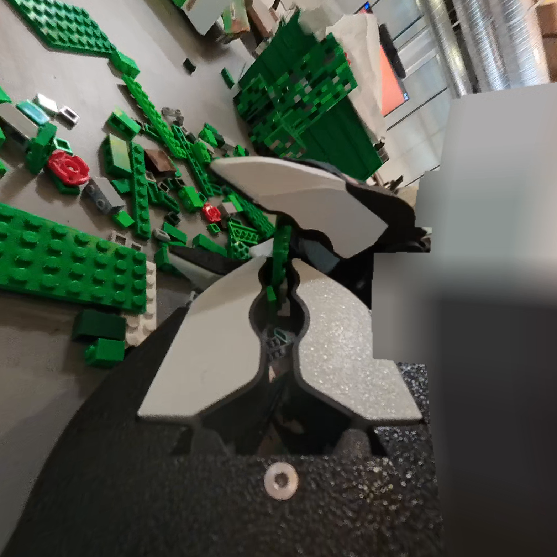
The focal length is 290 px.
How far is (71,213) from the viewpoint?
0.129m

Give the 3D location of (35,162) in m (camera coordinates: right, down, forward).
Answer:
(-0.102, -0.048, 0.120)

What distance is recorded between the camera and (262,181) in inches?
4.27

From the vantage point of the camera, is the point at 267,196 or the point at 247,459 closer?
the point at 247,459

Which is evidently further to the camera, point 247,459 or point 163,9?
point 163,9

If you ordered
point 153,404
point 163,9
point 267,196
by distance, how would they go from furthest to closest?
1. point 163,9
2. point 267,196
3. point 153,404

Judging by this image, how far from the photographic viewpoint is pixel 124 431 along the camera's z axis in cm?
6.0

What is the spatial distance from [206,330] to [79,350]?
5.7cm

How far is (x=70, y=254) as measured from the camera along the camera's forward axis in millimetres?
113

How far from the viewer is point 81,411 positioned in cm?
6.4

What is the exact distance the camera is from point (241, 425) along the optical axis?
7.2 centimetres

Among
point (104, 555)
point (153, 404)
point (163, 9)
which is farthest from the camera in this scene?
point (163, 9)

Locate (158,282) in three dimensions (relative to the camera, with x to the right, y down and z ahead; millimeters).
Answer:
(-63, 2, 151)

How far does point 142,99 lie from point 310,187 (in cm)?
17.1

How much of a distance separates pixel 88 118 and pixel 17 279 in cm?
12.0

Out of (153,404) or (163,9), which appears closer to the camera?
(153,404)

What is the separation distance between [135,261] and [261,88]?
349mm

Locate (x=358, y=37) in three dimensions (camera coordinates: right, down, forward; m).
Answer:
(0.115, -0.345, 0.416)

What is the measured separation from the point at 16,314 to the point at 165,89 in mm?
243

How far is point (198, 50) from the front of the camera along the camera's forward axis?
0.379 metres

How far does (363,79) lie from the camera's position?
443 mm

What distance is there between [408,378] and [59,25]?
0.862 ft

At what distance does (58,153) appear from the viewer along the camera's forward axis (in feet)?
0.420
